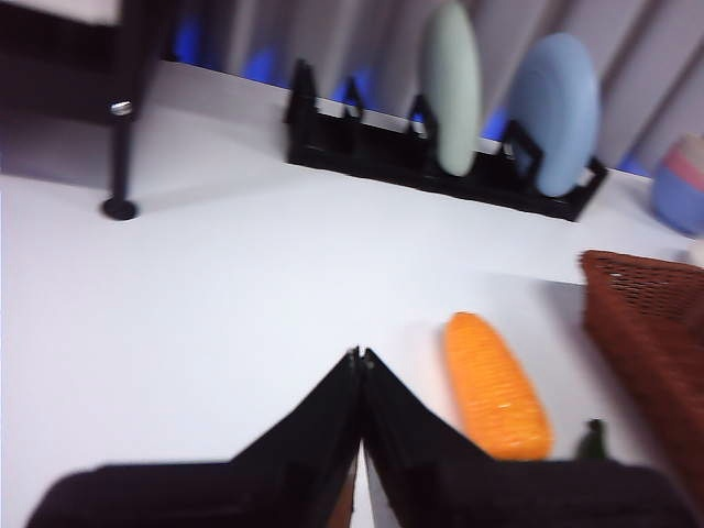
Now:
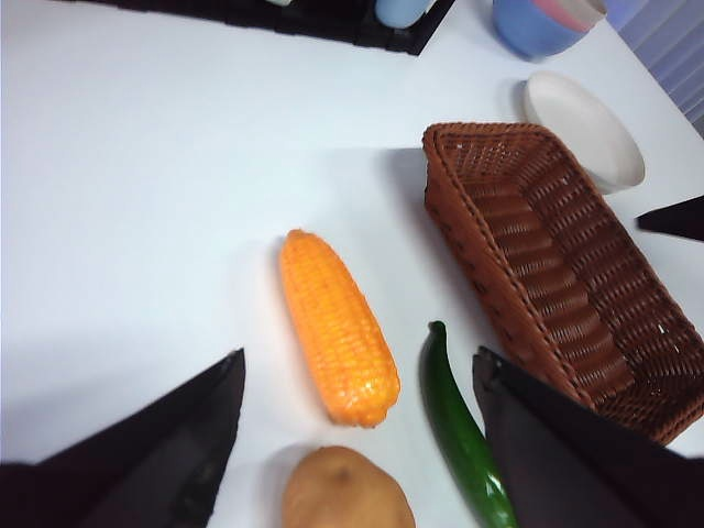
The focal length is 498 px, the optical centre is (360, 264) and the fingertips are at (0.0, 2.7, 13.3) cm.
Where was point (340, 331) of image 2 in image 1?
[496, 379]
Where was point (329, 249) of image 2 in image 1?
[490, 323]
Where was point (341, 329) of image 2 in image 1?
[497, 377]
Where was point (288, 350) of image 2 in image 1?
[447, 403]
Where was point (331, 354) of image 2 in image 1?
[486, 397]
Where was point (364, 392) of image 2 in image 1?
[518, 431]
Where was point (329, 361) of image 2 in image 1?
[484, 403]
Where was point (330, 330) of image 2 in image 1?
[486, 378]
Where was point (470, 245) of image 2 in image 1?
[632, 356]
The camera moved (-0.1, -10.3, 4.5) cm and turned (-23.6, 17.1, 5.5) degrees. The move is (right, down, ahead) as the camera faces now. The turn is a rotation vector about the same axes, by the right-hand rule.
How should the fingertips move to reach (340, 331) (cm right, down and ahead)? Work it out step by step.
In image 1: (496, 379)
Lens distortion: small
Corrected for the turn = (496, 379) rotated by (23.6, -17.1, -5.5) degrees = (342, 163)
Shift in y = 163 - 331 = -168 px
Pixels from centre = 163 - 264 = -101 px
Depth = (focal length × move down - pixels from centre × move ahead) / shift = (498 × (-10.3) - (-101) × 4.5) / (-168) = (-5129.4 - (-454.5)) / (-168) = -4674.9 / (-168) = 27.8 cm
Right of the camera = (x - centre x) × depth / focal length = (340 - 360) × 27.8 / 498 = -1.1 cm
Down from the camera = (y - centre y) × depth / focal length = (331 - 264) × 27.8 / 498 = 3.7 cm
Offset = (right, down, depth) - fingertips = (-1.1, 3.7, 27.8) - (0.0, 2.7, 13.3) = (-1.1, 1.0, 14.5) cm
Would the fingertips close on that exact spot? no
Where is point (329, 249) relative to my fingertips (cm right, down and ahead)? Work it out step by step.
In image 1: (490, 323)
Lens distortion: small
Corrected for the turn = (490, 323) rotated by (23.6, -17.1, -5.5) degrees = (334, 108)
Shift in y = 108 - 249 = -141 px
Pixels from centre = 108 - 264 = -156 px
Depth = (focal length × move down - pixels from centre × move ahead) / shift = (498 × (-10.3) - (-156) × 4.5) / (-141) = (-5129.4 - (-702)) / (-141) = -4427.4 / (-141) = 31.4 cm
Right of the camera = (x - centre x) × depth / focal length = (329 - 360) × 31.4 / 498 = -2.0 cm
Down from the camera = (y - centre y) × depth / focal length = (249 - 264) × 31.4 / 498 = -0.9 cm
Offset = (right, down, depth) - fingertips = (-2.0, -0.9, 31.4) - (0.0, 2.7, 13.3) = (-2.0, -3.6, 18.1) cm
Would the fingertips close on that exact spot? no
